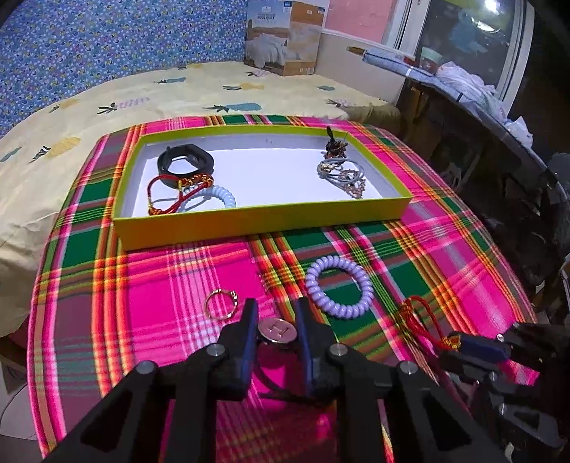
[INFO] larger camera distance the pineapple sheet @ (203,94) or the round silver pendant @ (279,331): The pineapple sheet.
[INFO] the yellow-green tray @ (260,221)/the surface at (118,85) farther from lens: The surface at (118,85).
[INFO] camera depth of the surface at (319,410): 10.5 centimeters.
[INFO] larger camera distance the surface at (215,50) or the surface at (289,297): The surface at (215,50).
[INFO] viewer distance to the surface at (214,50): 109.1 centimeters.
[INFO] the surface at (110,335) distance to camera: 10.6 centimeters.
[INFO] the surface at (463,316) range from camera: 16.8 centimeters.
